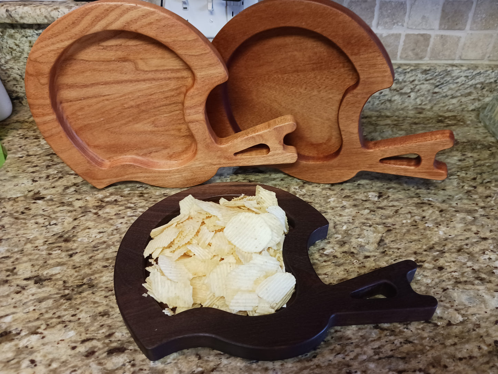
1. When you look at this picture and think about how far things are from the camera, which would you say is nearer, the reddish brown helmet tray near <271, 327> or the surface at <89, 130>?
The reddish brown helmet tray near <271, 327> is in front.
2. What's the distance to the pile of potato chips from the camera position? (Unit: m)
Somewhere near 0.726 m.
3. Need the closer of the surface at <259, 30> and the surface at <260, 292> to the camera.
The surface at <260, 292>.
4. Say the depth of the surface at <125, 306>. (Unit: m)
Maybe 0.663 m.
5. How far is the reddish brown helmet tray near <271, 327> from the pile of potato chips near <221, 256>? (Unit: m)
Roughly 0.125 m in a straight line.
